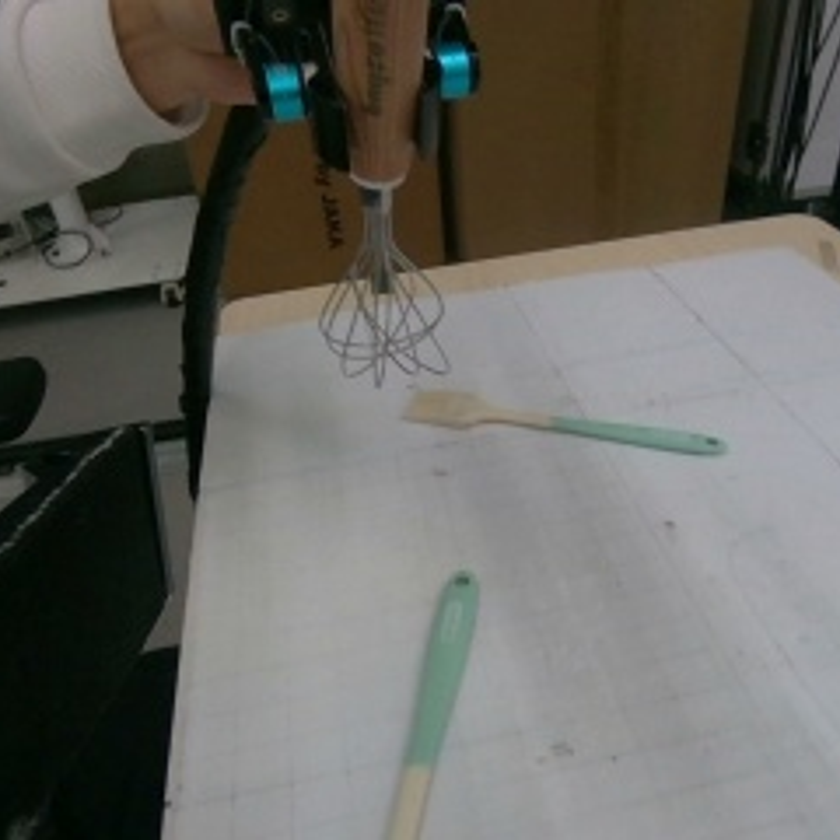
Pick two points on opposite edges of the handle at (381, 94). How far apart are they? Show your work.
Physical size ≈ 2.0 cm
Opposite edges: (344, 94), (418, 94)
Apparent size = 418 - 344 = 74 px
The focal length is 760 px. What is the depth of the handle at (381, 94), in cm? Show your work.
Depth = focal length * physical size / apparent size = 760 * 2.0 / 74 = 20.5 cm
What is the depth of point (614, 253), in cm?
72.2
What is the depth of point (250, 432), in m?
0.511
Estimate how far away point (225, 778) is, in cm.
31.4
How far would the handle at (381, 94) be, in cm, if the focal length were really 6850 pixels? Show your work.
Depth = focal length * physical size / apparent size = 6850 * 2.0 / 74 = 185.1 cm
